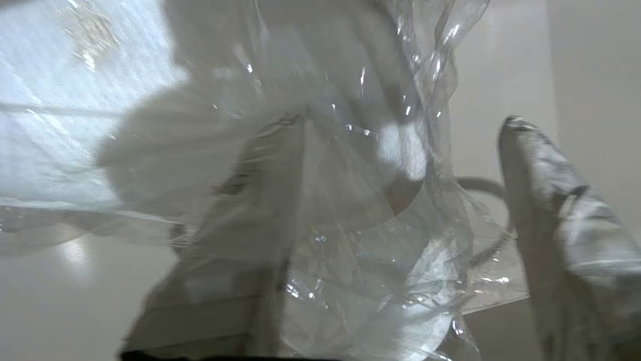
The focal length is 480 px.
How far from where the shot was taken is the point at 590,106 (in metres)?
0.262

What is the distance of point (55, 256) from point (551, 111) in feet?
0.959

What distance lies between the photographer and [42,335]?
12.06 inches

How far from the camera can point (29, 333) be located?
1.002 feet

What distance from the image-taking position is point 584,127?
26.8 cm

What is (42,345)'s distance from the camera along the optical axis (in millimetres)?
309

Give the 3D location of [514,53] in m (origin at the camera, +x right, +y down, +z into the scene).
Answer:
(0.105, -0.069, 0.251)

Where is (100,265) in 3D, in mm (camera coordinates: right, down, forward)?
(-123, 48, 284)

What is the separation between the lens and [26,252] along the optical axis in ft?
0.924

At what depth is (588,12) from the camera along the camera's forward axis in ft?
0.784

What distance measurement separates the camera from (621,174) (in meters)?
0.285
